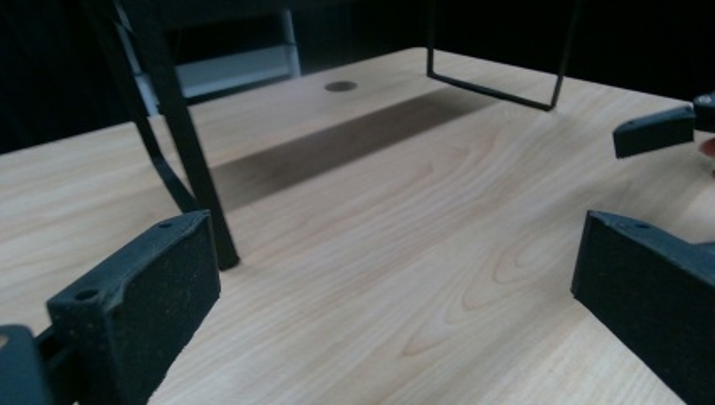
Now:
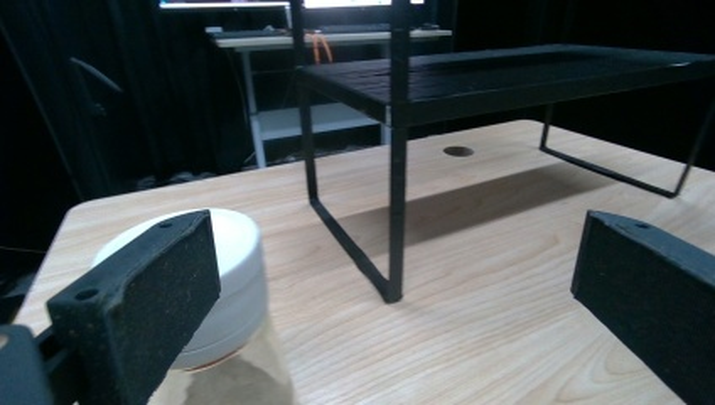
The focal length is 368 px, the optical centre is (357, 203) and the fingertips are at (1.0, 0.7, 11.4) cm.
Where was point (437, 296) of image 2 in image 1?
[285, 252]
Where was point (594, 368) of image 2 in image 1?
[450, 307]
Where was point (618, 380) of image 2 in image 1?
[473, 316]
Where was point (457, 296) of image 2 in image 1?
[309, 248]
